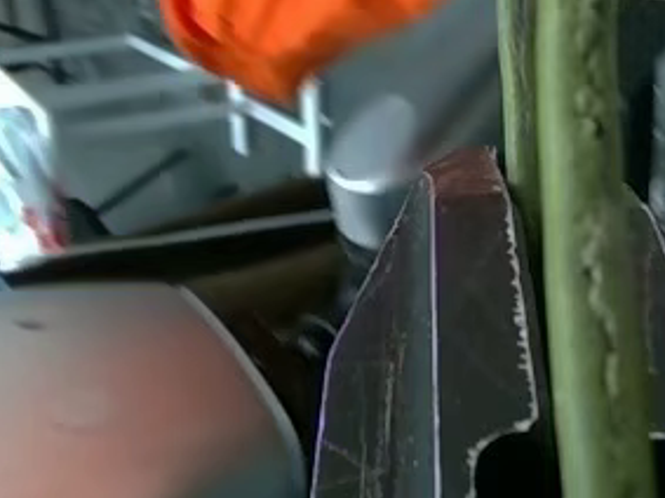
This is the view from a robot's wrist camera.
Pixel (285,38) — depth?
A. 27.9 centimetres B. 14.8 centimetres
A. 27.9 centimetres
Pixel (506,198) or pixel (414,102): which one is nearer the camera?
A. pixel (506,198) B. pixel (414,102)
A. pixel (506,198)
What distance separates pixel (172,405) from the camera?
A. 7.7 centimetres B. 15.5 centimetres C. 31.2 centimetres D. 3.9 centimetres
C. 31.2 centimetres
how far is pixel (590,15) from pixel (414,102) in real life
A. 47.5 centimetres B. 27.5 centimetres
A. 47.5 centimetres
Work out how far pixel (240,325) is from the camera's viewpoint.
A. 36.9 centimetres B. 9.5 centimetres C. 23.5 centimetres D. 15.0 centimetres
A. 36.9 centimetres
